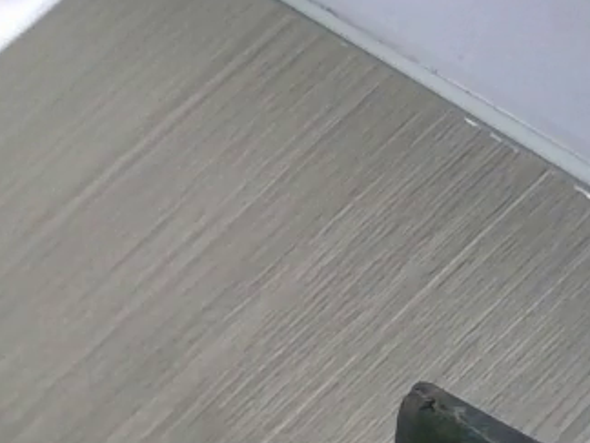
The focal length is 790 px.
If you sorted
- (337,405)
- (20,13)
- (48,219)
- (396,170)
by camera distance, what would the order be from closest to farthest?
(337,405) < (396,170) < (48,219) < (20,13)

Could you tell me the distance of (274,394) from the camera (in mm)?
342

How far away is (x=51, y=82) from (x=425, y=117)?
0.228 m

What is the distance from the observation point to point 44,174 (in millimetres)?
442

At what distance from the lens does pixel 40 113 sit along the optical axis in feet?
1.539

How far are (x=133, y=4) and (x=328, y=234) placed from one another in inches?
8.74

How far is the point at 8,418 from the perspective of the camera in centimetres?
36.0

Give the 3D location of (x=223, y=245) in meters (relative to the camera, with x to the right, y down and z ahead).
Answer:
(-0.036, 0.012, 0.390)

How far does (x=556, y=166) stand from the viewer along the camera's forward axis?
38.0cm

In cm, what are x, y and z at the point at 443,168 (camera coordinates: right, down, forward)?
(6.8, -2.4, 38.7)

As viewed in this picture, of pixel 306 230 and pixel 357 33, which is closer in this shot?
pixel 306 230

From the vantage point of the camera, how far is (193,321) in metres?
0.369

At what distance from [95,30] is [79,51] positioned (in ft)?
0.062

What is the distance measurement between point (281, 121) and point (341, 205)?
6.6cm

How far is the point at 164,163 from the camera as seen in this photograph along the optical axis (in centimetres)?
42.8

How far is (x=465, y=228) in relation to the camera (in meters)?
0.367

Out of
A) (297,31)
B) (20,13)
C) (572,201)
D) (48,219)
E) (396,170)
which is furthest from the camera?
(20,13)

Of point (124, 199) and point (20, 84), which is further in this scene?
point (20, 84)

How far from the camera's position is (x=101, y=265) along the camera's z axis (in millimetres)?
399

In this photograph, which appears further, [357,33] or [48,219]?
[357,33]

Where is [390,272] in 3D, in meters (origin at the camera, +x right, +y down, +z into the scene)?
(0.042, 0.024, 0.363)

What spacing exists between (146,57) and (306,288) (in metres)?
0.193

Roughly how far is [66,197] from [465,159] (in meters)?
0.210
